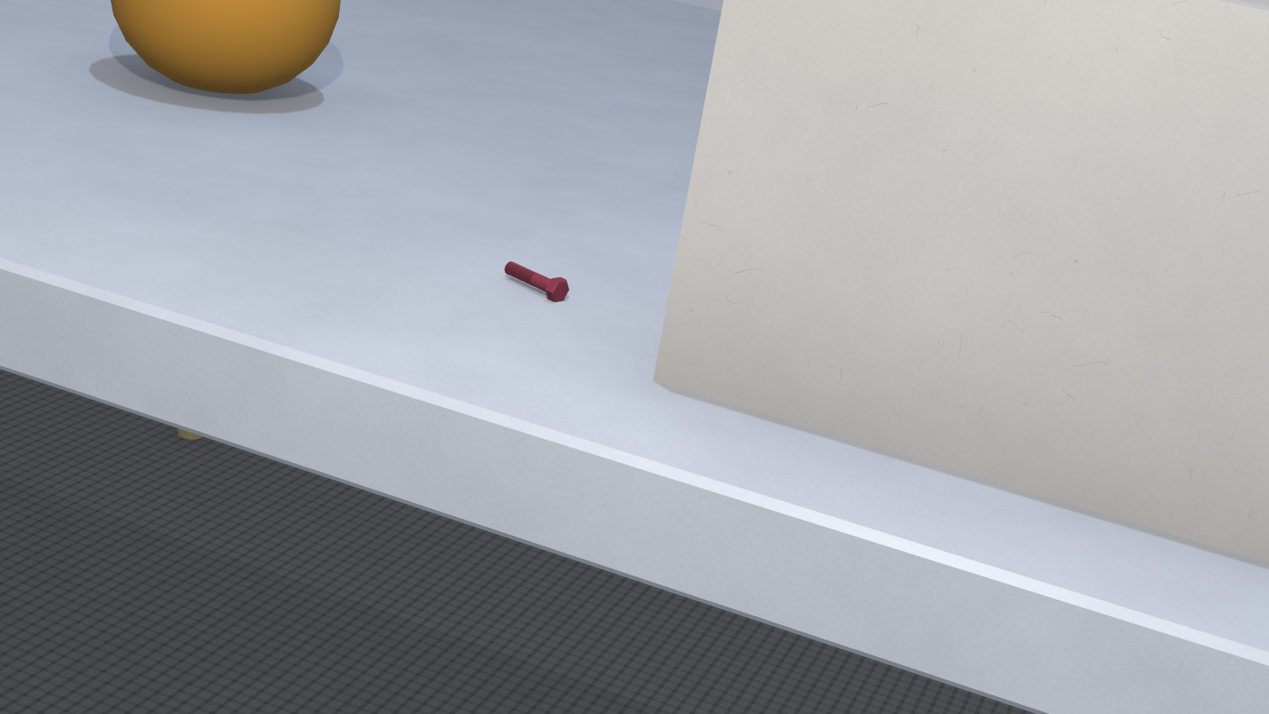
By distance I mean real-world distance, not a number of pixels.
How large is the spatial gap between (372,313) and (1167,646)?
0.214 metres

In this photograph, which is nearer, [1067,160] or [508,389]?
[1067,160]

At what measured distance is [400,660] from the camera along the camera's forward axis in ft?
5.373

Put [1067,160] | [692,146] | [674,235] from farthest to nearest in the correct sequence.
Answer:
[692,146]
[674,235]
[1067,160]

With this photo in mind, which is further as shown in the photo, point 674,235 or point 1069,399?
point 674,235

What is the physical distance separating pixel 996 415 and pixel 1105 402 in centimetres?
2.5

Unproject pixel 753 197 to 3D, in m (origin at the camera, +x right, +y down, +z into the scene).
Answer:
(0.029, -0.038, 0.437)

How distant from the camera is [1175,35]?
39.3 cm

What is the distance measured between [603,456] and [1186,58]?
0.155 meters

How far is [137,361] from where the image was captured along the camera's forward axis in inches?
17.82

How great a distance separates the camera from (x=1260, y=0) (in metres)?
0.561

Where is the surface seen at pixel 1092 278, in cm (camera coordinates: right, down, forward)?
(10.4, -1.8, 41.3)

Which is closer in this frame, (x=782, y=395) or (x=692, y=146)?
(x=782, y=395)

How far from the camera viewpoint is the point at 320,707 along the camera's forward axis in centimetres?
154.3

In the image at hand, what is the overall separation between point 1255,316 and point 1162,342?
21 millimetres

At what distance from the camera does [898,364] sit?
0.434 metres

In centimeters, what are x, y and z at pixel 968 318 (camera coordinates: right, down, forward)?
(7.8, -0.9, 42.5)

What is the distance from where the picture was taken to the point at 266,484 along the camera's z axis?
1.935m

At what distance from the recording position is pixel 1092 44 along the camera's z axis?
0.400 m

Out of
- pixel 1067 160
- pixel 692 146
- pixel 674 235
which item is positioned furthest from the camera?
pixel 692 146

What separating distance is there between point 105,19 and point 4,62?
0.344 feet

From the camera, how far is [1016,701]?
39.1 cm

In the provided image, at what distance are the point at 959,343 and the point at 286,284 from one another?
178 mm
